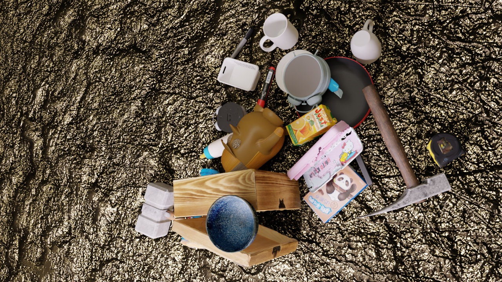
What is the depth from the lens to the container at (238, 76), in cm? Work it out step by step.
Opposite edges: (220, 68), (258, 80)
Actual size parallel to the image plane ~ 12.3 cm
Apparent size = sqrt((258 - 220)**2 + (80 - 68)**2) = 40 px
Focal length ~ 360 px
Depth = focal length * actual size / apparent size = 360 * 12.3 / 40 = 110.7 cm
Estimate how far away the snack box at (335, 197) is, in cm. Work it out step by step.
Opposite edges: (313, 210), (357, 173)
Actual size parallel to the image plane ~ 15.3 cm
Apparent size = sqrt((357 - 313)**2 + (210 - 173)**2) = 57 px
Depth = focal length * actual size / apparent size = 360 * 15.3 / 57 = 96.6 cm
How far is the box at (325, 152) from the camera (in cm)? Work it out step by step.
Opposite edges: (290, 179), (347, 124)
Actual size parallel to the image plane ~ 19.7 cm
Apparent size = sqrt((347 - 290)**2 + (179 - 124)**2) = 79 px
Depth = focal length * actual size / apparent size = 360 * 19.7 / 79 = 89.8 cm
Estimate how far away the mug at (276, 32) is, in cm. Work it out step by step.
Opposite edges: (260, 41), (297, 40)
Actual size parallel to the image plane ~ 11.0 cm
Apparent size = sqrt((297 - 260)**2 + (41 - 40)**2) = 37 px
Depth = focal length * actual size / apparent size = 360 * 11.0 / 37 = 107.0 cm
